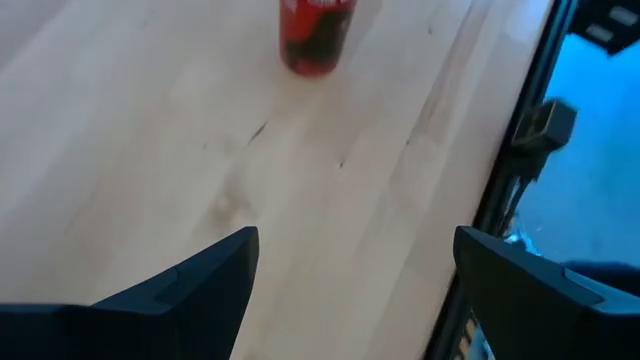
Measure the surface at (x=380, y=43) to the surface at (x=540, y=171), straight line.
roughly 21.2 cm
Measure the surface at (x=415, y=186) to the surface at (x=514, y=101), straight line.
roughly 16.4 cm
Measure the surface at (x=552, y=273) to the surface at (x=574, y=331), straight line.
roughly 1.4 cm
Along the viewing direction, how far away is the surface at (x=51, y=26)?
roughly 31.8 cm
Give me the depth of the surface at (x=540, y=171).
roughly 30.9 cm
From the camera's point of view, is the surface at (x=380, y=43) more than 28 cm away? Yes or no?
yes
